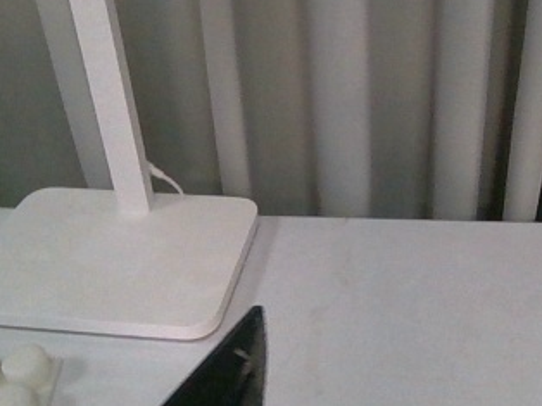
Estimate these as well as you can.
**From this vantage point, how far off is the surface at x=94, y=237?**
56.5 centimetres

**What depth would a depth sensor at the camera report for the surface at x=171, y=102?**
63.9 centimetres

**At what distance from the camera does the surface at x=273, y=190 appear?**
66.9 centimetres

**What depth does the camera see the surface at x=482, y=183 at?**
61.2 centimetres

